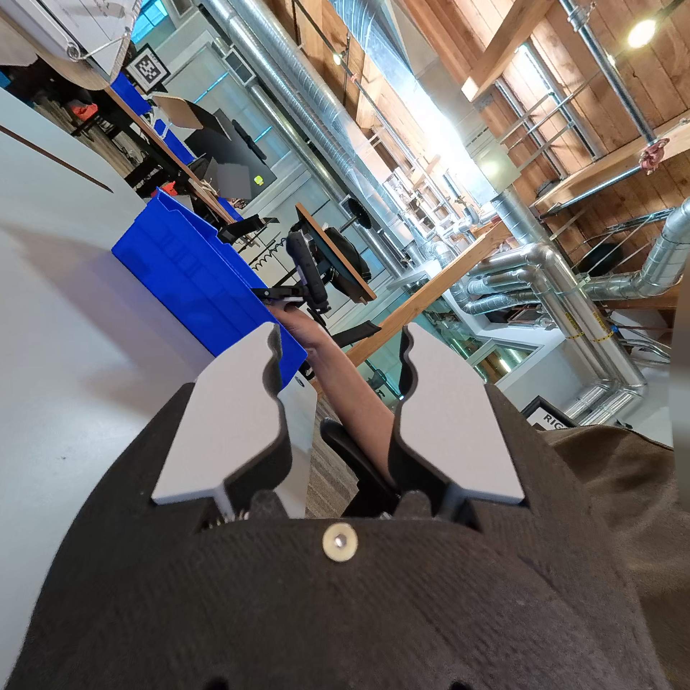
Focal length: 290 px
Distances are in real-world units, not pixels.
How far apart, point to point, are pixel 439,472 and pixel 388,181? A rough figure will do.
210 inches
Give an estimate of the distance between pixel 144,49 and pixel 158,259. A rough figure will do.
144 inches
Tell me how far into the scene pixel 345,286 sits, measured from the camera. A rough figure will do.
97 inches
